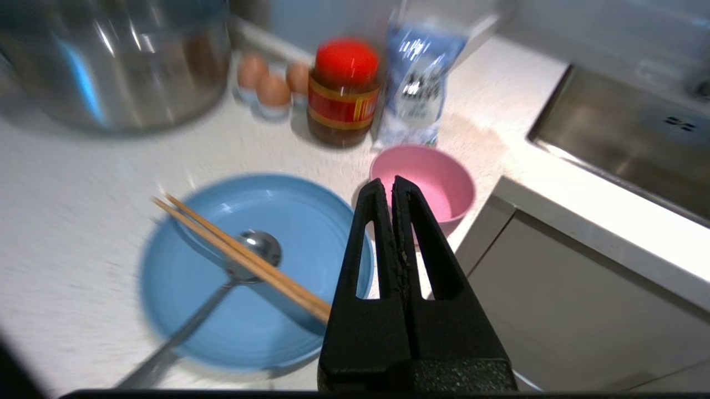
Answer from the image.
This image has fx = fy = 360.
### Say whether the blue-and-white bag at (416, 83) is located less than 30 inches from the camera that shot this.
yes

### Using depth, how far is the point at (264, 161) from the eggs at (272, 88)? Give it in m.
0.104 metres

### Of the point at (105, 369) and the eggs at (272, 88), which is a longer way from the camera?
the eggs at (272, 88)

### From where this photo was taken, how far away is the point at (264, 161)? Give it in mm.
432 millimetres

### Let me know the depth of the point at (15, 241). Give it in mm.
318 millimetres

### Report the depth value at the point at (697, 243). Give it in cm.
43.2 centimetres

